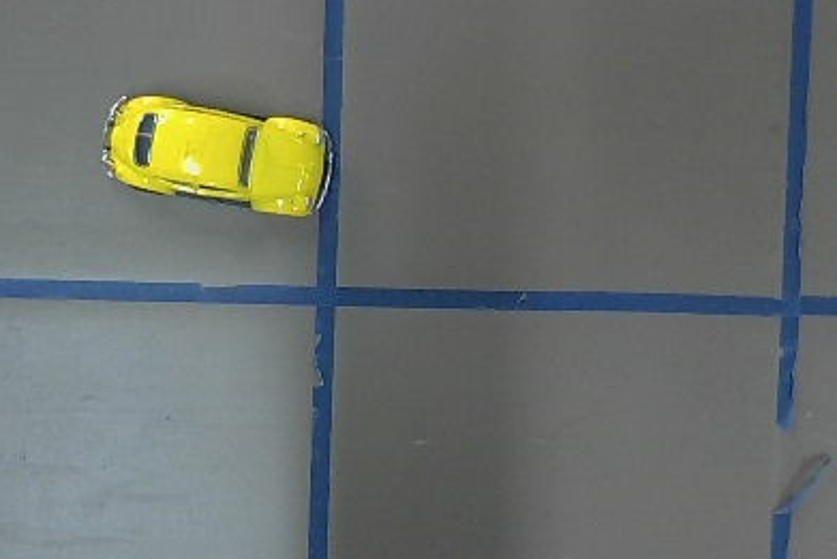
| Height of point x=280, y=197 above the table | 1.0 inches. |
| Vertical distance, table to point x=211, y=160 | 1.2 inches. |
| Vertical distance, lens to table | 19.9 inches. |
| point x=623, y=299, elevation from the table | 0.0 inches. |
